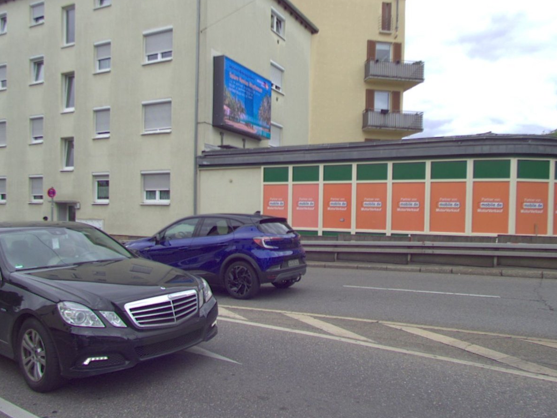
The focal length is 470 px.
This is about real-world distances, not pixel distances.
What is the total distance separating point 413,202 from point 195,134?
8.77 m

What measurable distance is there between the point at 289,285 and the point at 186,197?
11596 millimetres

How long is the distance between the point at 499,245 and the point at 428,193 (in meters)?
3.25

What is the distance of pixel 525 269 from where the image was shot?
37.6 feet

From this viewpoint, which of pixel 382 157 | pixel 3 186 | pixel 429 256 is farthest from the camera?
pixel 3 186

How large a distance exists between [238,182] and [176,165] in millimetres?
3023

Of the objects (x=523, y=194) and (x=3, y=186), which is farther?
(x=3, y=186)

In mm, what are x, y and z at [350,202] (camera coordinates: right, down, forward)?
(2387, -211, 15625)

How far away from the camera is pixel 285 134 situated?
985 inches

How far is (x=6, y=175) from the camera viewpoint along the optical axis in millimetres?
23878

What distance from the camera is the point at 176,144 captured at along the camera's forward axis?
745 inches

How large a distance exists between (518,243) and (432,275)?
2.75m

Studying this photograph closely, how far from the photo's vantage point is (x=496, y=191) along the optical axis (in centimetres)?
1384

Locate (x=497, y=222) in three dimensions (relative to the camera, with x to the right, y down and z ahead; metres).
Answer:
(6.35, 0.39, 13.83)

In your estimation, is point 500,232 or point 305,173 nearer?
point 500,232

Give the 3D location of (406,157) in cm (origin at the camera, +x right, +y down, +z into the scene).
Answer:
(400, -156, 1485)

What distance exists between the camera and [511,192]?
13.7 m

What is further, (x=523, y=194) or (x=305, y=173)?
(x=305, y=173)

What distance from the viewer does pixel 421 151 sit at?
47.6 ft

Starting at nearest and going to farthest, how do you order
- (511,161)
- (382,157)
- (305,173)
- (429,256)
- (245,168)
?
(429,256)
(511,161)
(382,157)
(305,173)
(245,168)

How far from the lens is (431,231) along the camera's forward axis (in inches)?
569

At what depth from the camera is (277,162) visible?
16.6m

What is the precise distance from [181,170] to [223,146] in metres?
2.06
